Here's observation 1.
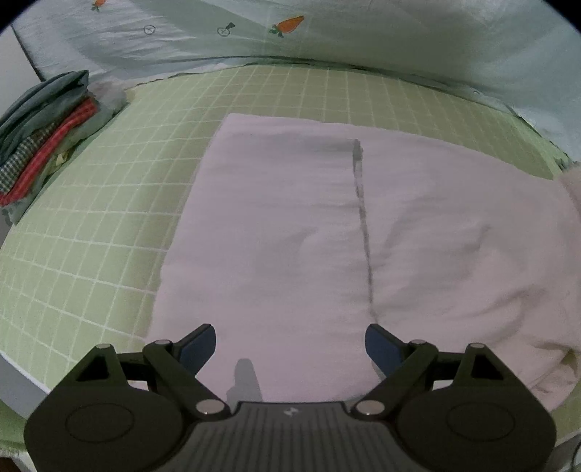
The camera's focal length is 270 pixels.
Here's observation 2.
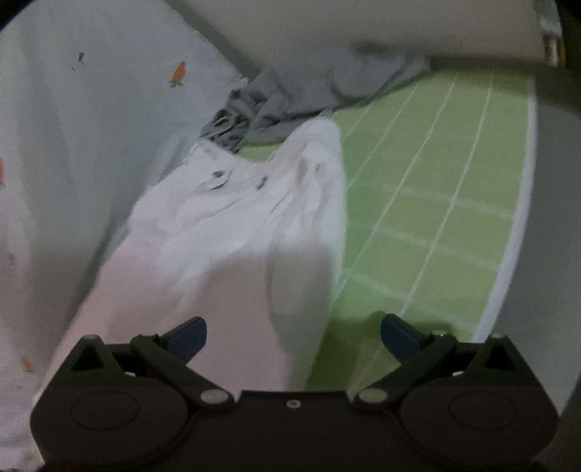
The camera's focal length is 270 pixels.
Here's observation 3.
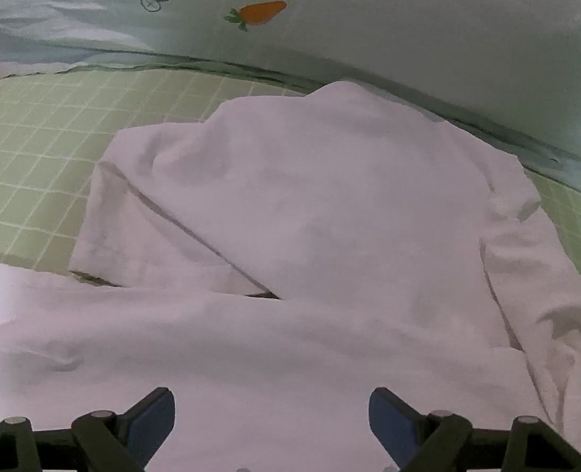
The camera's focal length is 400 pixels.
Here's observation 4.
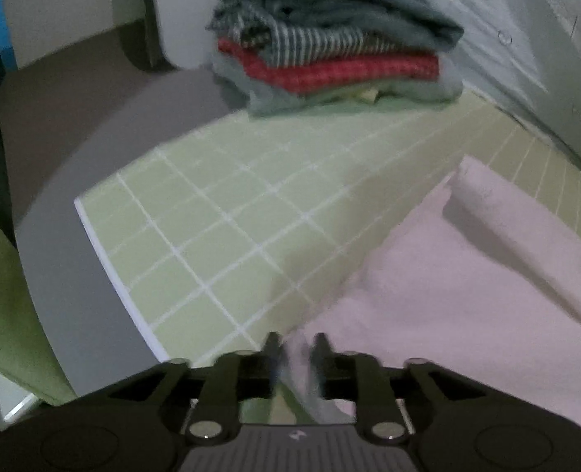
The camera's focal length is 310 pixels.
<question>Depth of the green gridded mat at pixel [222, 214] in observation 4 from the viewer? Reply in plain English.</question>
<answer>The depth of the green gridded mat at pixel [222, 214] in observation 4 is 24.2 cm.</answer>
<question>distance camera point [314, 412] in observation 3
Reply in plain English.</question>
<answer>Point [314, 412] in observation 3 appears at a camera distance of 23.0 cm.</answer>
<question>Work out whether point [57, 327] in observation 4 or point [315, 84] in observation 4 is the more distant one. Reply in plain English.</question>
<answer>Of point [57, 327] in observation 4 and point [315, 84] in observation 4, the more remote from the camera is point [315, 84] in observation 4.</answer>
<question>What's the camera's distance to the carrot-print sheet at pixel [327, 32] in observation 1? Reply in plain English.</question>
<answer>The carrot-print sheet at pixel [327, 32] in observation 1 appears at a camera distance of 35.8 cm.</answer>
